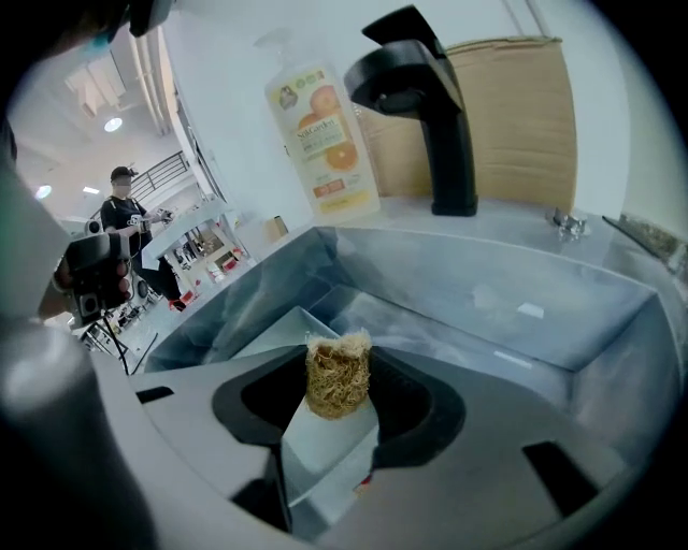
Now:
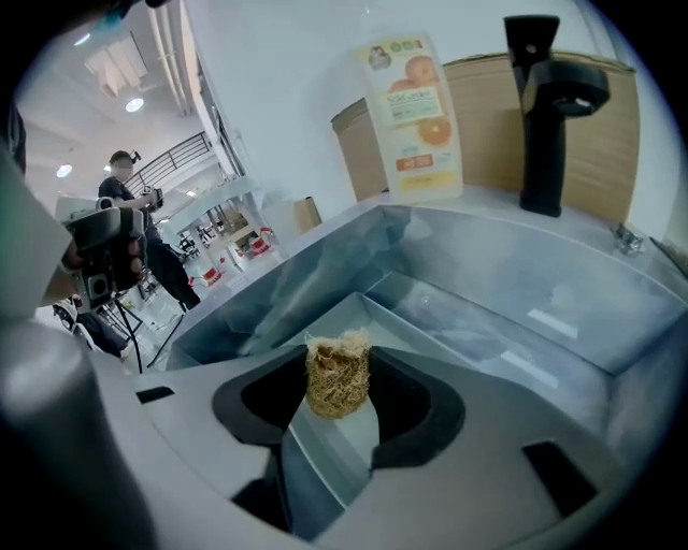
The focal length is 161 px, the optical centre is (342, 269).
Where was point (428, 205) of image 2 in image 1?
[347, 224]
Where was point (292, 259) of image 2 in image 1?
[236, 282]
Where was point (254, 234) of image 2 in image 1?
[230, 254]
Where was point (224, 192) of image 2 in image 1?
[198, 215]
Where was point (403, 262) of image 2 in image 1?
[345, 275]
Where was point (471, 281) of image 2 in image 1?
[398, 289]
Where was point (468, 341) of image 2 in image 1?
[398, 345]
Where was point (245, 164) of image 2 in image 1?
[220, 185]
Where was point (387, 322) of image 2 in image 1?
[322, 332]
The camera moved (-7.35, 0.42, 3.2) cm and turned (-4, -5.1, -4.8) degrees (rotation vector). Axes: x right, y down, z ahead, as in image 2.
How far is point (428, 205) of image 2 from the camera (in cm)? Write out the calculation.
In image 1: (347, 224)
Lens distortion: too large to triangulate
Depth ≈ 17.6 cm
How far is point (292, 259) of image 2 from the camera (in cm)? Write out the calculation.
In image 1: (236, 282)
Lens distortion: too large to triangulate
Depth ≈ 18.4 cm
